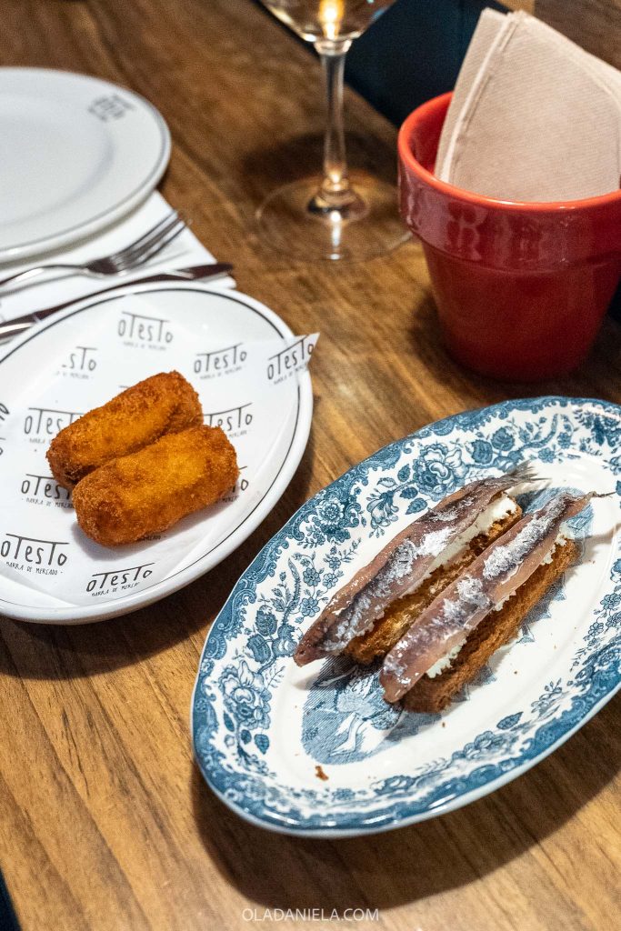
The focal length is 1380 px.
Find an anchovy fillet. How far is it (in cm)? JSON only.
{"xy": [400, 566], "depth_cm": 45.2}
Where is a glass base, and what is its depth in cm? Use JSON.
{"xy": [332, 226], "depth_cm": 67.3}
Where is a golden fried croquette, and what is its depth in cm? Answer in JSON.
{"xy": [155, 486], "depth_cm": 50.2}
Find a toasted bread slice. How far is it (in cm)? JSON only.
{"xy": [490, 635], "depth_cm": 44.8}
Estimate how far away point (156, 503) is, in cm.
49.9
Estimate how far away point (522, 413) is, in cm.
51.9
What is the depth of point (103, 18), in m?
0.88
